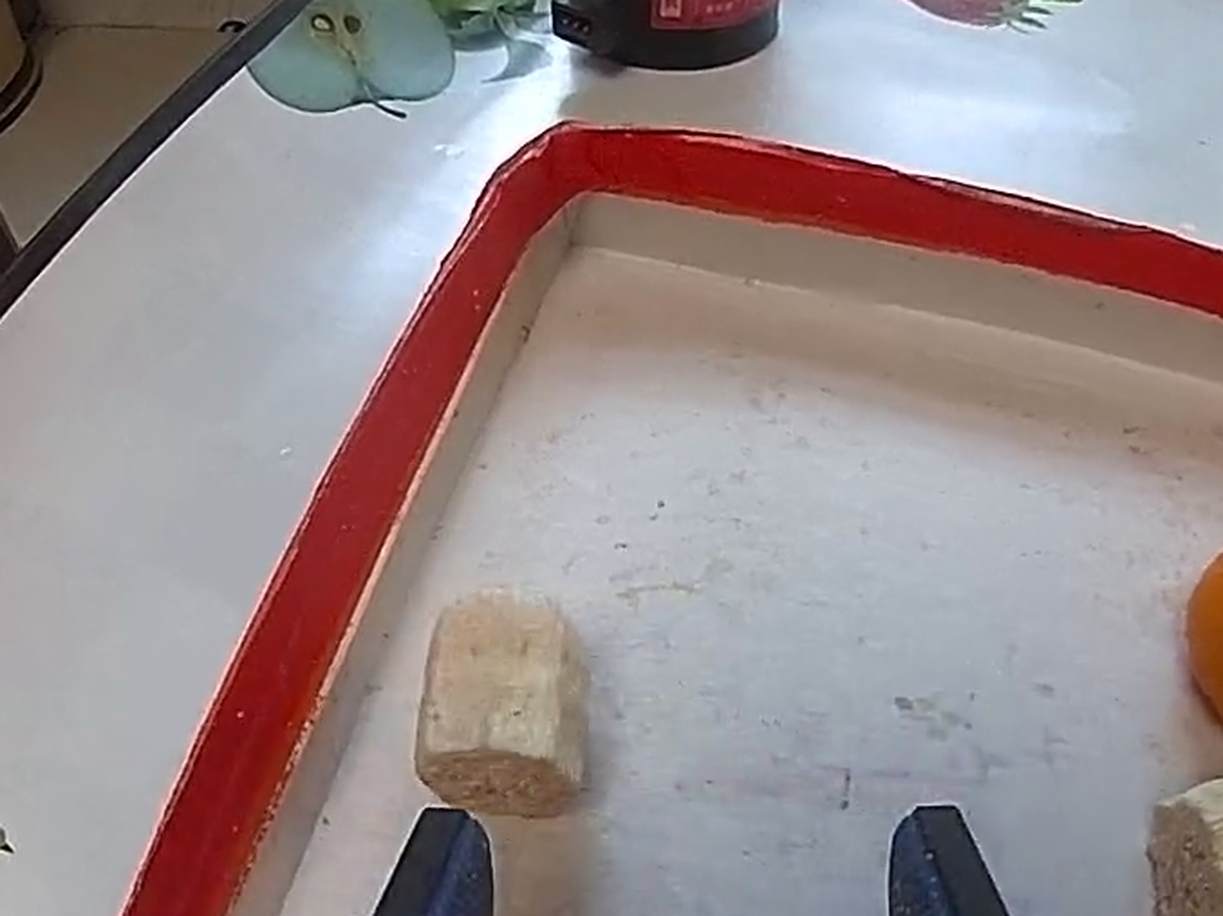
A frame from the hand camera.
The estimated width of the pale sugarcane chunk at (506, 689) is 23 mm.
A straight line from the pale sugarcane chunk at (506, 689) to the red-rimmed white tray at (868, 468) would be 81 mm long.
